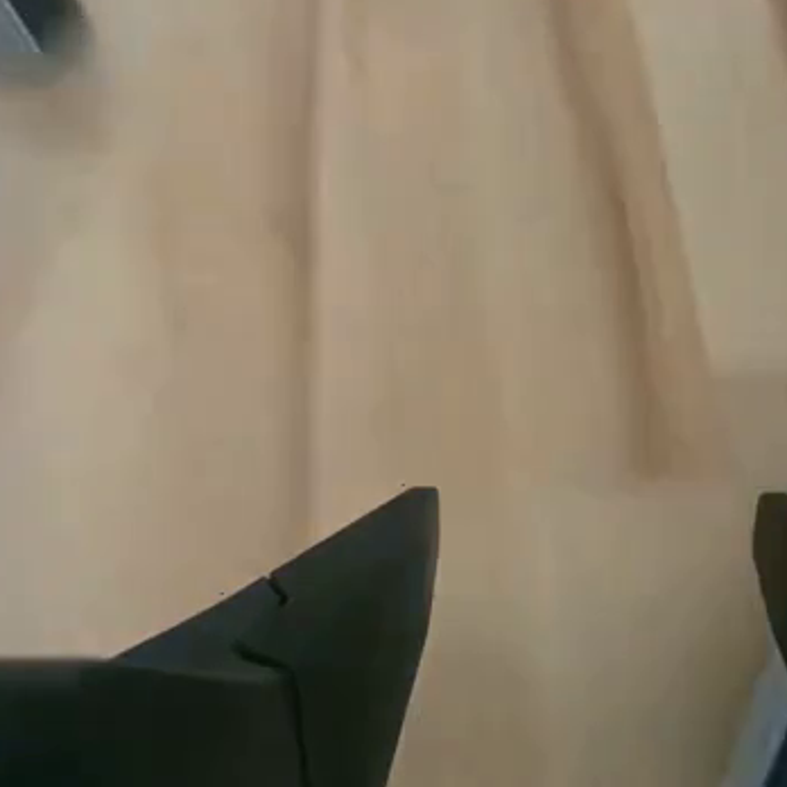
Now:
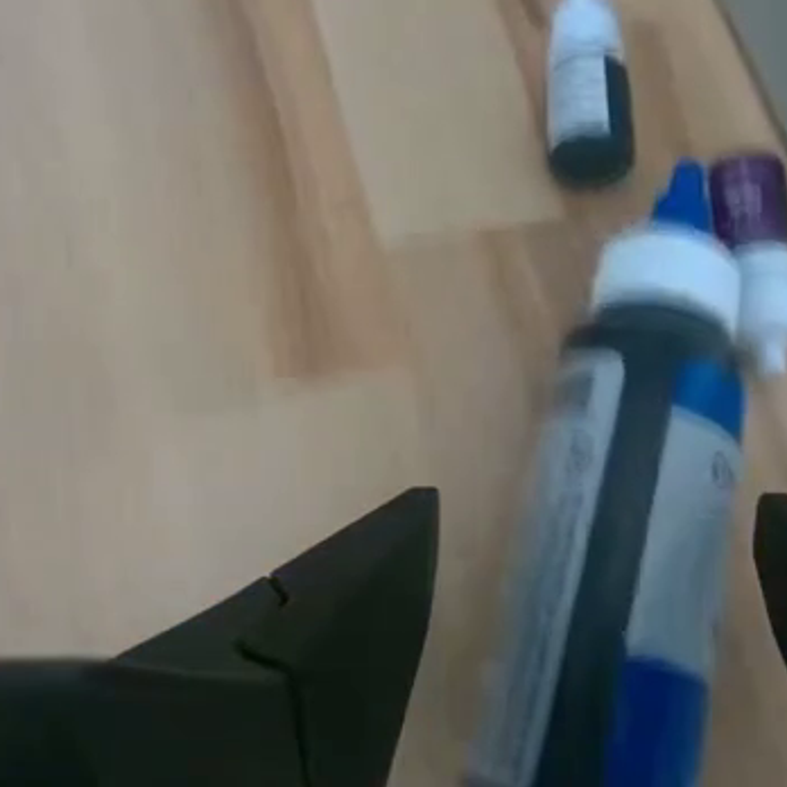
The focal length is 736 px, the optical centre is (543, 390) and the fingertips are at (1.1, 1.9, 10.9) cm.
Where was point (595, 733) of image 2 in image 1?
out of view
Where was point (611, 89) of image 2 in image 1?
out of view
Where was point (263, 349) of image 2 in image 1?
[615, 446]
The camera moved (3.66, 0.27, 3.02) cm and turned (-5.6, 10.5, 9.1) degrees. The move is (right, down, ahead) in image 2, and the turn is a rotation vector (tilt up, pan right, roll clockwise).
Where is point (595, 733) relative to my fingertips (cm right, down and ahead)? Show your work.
Same point in image 1: out of view, so can't triangulate
Depth ≈ 9.1 cm
Right of the camera = (x - centre x) × depth / focal length = (595 - 543) × 9.1 / 736 = 0.6 cm
Down from the camera = (y - centre y) × depth / focal length = (733 - 390) × 9.1 / 736 = 4.2 cm
Offset = (right, down, depth) - fingertips = (0.6, 4.2, 9.1) - (1.1, 1.9, 10.9) = (-0.5, 2.3, -1.8) cm
Is that point where the fingertips would close? maybe
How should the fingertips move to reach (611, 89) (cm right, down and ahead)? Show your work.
Same point in image 1: out of view, so can't triangulate
Depth ≈ 14.8 cm
Right of the camera = (x - centre x) × depth / focal length = (611 - 543) × 14.8 / 736 = 1.4 cm
Down from the camera = (y - centre y) × depth / focal length = (89 - 390) × 14.8 / 736 = -6.1 cm
Offset = (right, down, depth) - fingertips = (1.4, -6.1, 14.8) - (1.1, 1.9, 10.9) = (0.3, -8.0, 3.9) cm
Is that point where the fingertips would close? no
